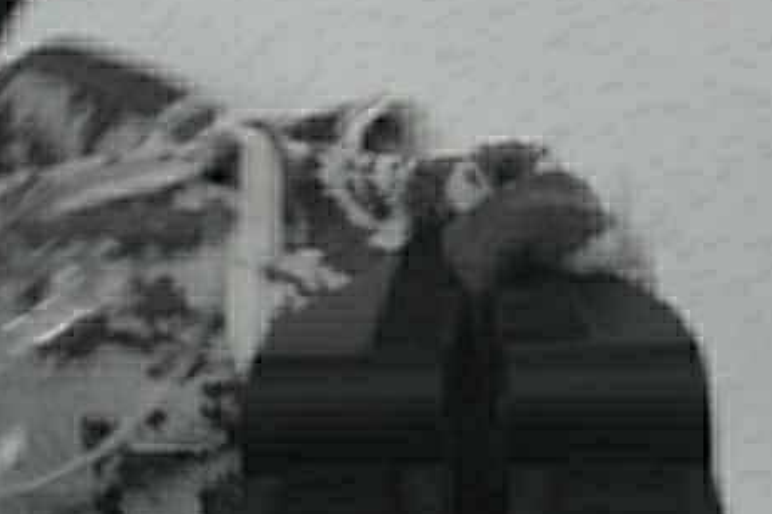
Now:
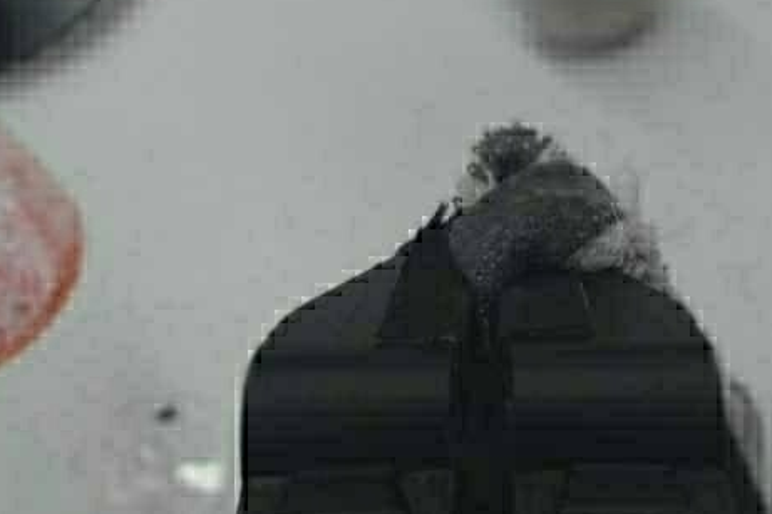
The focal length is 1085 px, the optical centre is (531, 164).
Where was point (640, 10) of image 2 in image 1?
out of view
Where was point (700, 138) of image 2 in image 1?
out of view
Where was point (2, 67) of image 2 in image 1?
out of view
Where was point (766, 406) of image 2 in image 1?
out of view
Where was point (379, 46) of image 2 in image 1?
out of view
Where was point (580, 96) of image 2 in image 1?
out of view
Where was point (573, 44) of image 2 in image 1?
out of view
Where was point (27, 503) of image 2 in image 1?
out of view
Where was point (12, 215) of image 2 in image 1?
out of view
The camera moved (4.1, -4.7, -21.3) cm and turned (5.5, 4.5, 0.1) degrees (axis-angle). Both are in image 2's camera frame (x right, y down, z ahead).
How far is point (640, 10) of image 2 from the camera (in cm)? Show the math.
In image 1: out of view, so can't triangulate
Depth by eye ≈ 53.5 cm
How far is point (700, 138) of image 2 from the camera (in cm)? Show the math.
In image 1: out of view, so can't triangulate
Depth by eye ≈ 51.4 cm
